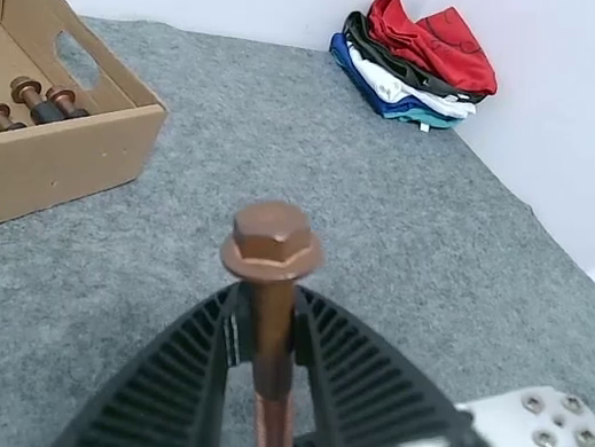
Can you estimate how far the spot at pixel (424, 313) is from the copper bolt at (269, 316)? (in m) Return JSON.
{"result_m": 0.340}
What's the spatial distance between the spot at pixel (69, 170) and the spot at pixel (242, 409)? (in m) Return JSON.
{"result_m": 0.173}
Which one is less deep in the scene, the spot at pixel (55, 370) or the copper bolt at (269, 316)? Return JSON.
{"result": "copper bolt at (269, 316)"}
What's the camera-distance offset of the spot at pixel (398, 261) beyond the spot at pixel (65, 9)? (in m) Return JSON.
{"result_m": 0.095}
